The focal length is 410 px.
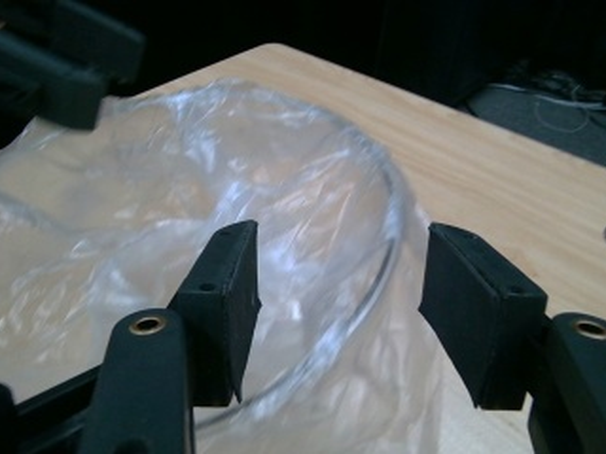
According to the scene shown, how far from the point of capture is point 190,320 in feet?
0.228

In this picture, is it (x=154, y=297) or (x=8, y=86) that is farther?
(x=154, y=297)

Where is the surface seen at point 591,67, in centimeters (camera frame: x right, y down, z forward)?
(121.7, -67.4, 170.9)

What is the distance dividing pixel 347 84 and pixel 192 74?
0.224 meters

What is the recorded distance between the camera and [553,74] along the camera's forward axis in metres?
1.843

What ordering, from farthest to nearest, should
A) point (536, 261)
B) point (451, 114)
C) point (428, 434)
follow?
point (451, 114), point (536, 261), point (428, 434)

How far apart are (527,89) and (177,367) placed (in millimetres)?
2144

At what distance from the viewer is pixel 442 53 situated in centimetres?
143.6

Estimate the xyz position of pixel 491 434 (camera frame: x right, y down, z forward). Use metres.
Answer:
(0.108, 0.119, 0.233)

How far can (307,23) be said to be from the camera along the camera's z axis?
1474mm

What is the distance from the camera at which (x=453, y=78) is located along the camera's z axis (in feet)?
4.944

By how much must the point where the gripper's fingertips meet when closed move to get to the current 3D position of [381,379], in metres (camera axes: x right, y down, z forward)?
(0.039, 0.087, 0.139)

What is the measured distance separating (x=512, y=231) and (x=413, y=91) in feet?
4.393

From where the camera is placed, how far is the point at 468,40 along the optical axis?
144.9 centimetres

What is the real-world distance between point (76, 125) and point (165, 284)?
0.296 ft

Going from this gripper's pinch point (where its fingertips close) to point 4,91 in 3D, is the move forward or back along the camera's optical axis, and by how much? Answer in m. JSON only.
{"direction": "forward", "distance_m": 0.033}

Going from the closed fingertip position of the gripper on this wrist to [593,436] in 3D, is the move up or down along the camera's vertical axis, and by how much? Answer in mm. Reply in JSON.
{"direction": "down", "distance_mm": 18}

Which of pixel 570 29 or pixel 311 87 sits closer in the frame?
pixel 311 87

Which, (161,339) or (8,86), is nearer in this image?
(161,339)

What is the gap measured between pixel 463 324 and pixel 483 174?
355mm

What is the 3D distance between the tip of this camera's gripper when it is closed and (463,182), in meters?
0.318

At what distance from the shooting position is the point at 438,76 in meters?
1.493

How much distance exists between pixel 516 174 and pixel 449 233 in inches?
13.90

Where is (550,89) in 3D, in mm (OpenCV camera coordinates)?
(1104, -613, 1815)

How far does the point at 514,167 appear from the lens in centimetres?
40.5

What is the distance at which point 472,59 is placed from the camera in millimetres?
1553

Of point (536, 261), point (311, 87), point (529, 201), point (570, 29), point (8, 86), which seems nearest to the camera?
point (8, 86)
